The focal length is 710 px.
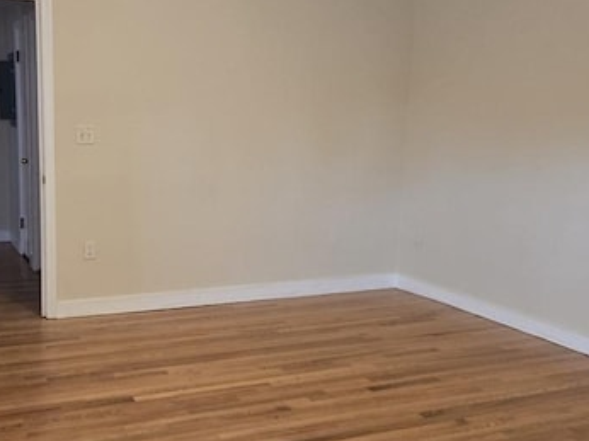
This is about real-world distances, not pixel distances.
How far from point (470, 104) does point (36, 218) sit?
3.54 m

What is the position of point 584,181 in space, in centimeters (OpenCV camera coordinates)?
(165, -22, 435)

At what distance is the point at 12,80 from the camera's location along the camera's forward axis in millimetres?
6449

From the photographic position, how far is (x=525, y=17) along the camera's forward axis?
465 centimetres

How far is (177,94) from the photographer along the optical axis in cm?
464

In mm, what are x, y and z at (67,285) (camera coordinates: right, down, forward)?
(-1469, 419, 4422)

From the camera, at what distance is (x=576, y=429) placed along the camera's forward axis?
3328mm

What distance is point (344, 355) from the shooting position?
13.4 ft

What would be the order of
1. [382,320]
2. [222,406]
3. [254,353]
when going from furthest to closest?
[382,320] → [254,353] → [222,406]

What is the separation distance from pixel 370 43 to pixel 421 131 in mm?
760

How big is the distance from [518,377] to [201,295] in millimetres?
2102

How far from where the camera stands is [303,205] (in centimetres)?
527

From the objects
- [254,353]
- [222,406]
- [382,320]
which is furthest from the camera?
[382,320]

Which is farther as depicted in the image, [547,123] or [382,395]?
[547,123]

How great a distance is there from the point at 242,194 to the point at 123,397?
6.75 feet

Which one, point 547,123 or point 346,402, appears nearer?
point 346,402

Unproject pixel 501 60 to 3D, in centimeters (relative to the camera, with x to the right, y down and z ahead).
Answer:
(131, -103, 483)

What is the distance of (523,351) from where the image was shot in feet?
14.3

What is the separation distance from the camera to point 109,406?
3.16 meters

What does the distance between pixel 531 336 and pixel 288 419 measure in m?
2.10

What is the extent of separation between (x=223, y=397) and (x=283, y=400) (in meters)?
0.28

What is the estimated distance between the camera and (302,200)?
5.26 m

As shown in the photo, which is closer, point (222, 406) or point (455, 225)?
point (222, 406)
